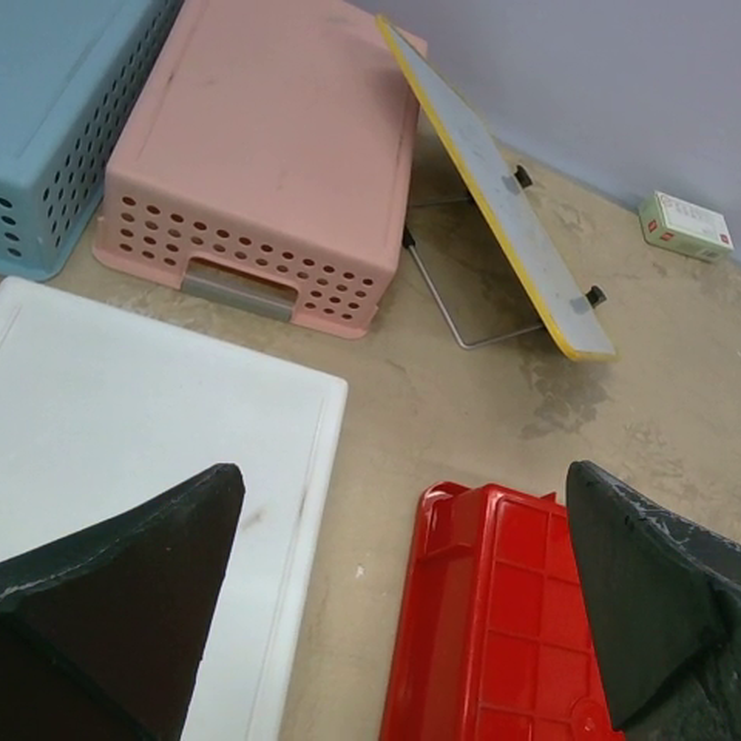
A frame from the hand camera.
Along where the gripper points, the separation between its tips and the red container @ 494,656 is 3.1 centimeters.
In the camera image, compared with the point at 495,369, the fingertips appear lower.
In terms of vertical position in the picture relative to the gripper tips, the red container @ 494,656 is further down.
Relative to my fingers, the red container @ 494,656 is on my right.
